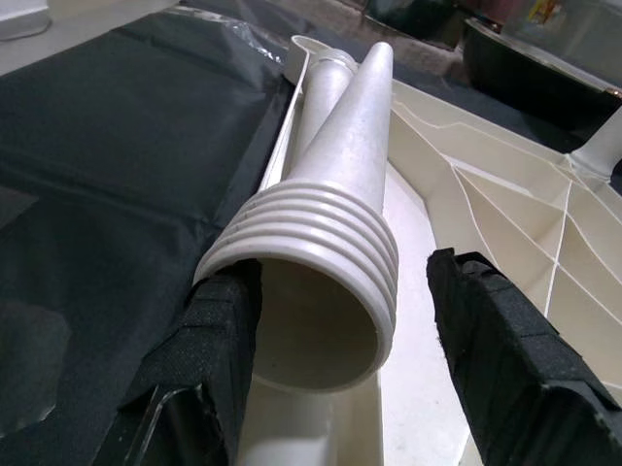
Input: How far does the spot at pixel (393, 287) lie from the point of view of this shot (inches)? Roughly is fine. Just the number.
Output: 4
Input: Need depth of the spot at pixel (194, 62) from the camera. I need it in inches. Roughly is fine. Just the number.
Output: 13
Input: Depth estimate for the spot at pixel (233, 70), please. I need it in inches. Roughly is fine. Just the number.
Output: 13
